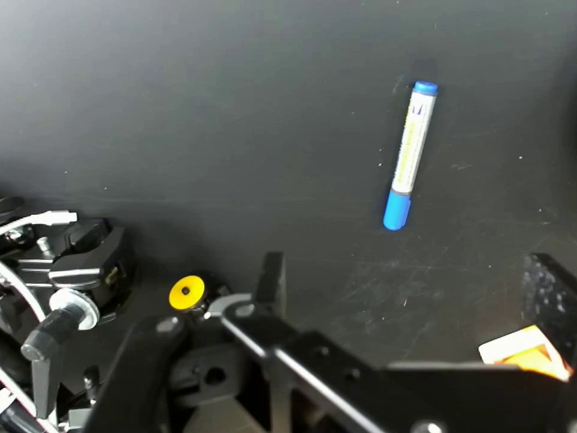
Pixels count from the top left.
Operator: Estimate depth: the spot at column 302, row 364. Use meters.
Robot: Around 0.088 m.
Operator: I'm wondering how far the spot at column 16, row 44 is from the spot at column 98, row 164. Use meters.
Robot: Approximately 0.102 m.
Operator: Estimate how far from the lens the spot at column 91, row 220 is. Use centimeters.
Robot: 40.4 cm, roughly.
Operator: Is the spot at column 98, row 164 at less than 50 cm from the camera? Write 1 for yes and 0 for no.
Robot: 1
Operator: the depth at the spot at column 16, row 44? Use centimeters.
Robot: Close to 34.2 cm.
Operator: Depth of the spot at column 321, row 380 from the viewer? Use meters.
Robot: It's about 0.083 m away.
